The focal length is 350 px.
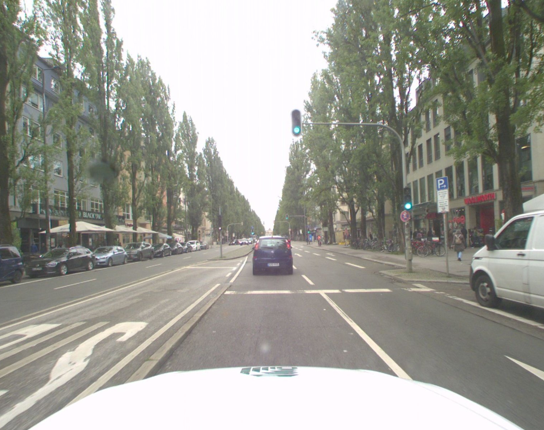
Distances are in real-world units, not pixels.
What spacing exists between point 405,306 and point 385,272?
6.23 m

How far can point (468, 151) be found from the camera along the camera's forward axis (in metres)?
14.4

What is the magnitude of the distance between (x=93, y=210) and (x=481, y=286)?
147ft

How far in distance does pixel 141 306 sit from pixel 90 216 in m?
37.0

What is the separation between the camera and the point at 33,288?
1278 centimetres

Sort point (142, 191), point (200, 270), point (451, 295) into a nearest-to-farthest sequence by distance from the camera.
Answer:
point (451, 295)
point (200, 270)
point (142, 191)

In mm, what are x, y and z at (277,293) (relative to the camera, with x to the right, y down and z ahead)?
(123, 2095, 9215)

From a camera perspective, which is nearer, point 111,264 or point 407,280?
point 407,280

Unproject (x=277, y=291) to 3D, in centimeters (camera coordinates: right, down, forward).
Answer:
(13, 211, 960)

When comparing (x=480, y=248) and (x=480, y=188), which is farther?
(x=480, y=188)

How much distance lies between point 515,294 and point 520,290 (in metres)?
0.15

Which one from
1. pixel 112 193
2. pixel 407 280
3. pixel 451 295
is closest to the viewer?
pixel 451 295

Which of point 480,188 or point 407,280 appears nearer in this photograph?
point 407,280

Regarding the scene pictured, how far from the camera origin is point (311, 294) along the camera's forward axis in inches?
358

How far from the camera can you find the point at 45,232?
29791 millimetres

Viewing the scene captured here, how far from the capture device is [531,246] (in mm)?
6081

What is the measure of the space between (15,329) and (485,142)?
16.6 m

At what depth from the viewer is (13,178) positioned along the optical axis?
21291mm

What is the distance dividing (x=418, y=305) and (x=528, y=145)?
2488cm

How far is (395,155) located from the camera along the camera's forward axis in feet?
85.9

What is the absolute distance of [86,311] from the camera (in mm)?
7069

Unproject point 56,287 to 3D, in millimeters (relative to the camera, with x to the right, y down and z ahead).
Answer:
(-7765, 2603, 12256)

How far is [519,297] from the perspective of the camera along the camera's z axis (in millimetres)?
6326
